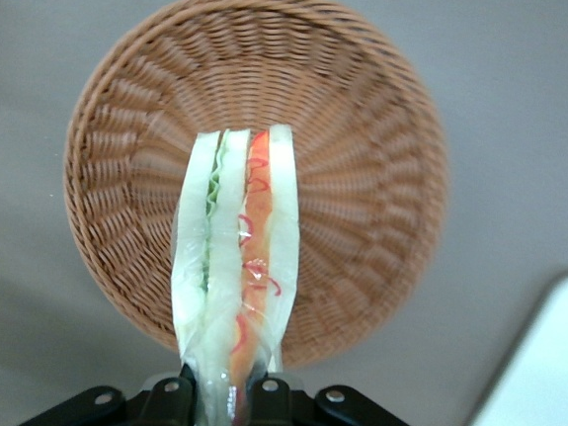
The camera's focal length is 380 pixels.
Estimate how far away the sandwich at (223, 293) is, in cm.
13.8
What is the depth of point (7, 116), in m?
0.343
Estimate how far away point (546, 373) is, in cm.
37.2
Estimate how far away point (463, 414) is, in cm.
39.3
